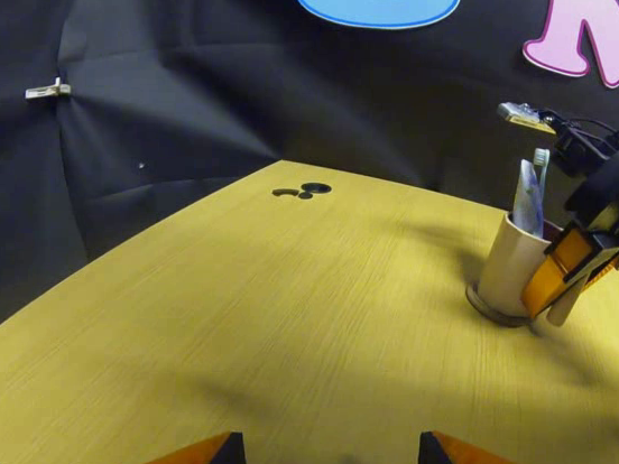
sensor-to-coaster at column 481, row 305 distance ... 348 millimeters
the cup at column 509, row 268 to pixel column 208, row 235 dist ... 354 millimeters
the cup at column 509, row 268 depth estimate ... 316 millimeters
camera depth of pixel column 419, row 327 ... 316 millimeters
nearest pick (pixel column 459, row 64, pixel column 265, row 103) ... pixel column 459, row 64
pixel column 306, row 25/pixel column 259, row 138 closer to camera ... pixel column 306, row 25
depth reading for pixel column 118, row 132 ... 617 millimeters
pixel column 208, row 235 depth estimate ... 446 millimeters
